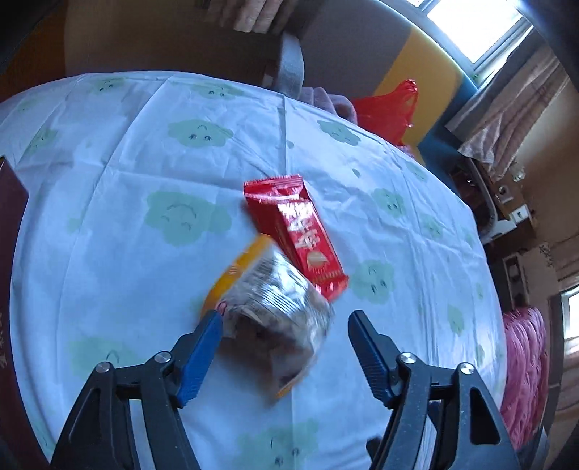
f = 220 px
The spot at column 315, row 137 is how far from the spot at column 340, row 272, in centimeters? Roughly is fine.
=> ~18cm
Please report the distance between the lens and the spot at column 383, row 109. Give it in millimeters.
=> ~482mm
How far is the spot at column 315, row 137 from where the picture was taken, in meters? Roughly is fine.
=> ~0.25m
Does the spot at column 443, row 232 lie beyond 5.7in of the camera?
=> yep
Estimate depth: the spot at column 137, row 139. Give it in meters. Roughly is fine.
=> ~0.16m
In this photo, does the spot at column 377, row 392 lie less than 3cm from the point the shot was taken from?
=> nope
